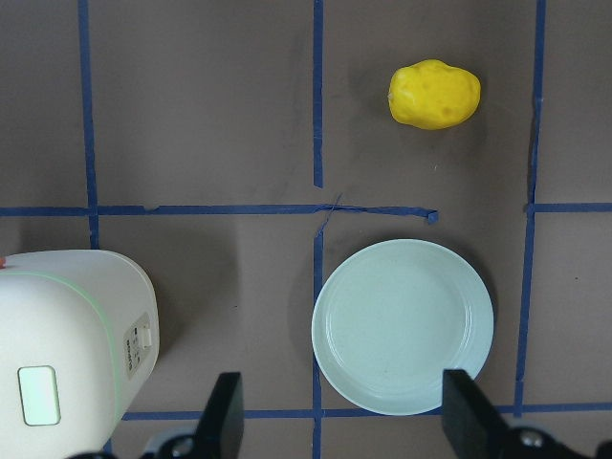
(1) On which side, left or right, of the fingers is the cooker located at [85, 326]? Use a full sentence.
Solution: Relative to my fingers, the cooker located at [85, 326] is on my left.
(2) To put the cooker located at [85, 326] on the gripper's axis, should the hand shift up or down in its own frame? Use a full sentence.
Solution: To aim directly at the cooker located at [85, 326], the end effector must shift, in its own frame, down.
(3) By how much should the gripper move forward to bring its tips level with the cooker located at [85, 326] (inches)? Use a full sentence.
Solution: Along where the gripper points, the separation between its tips and the cooker located at [85, 326] is 6.5 in.
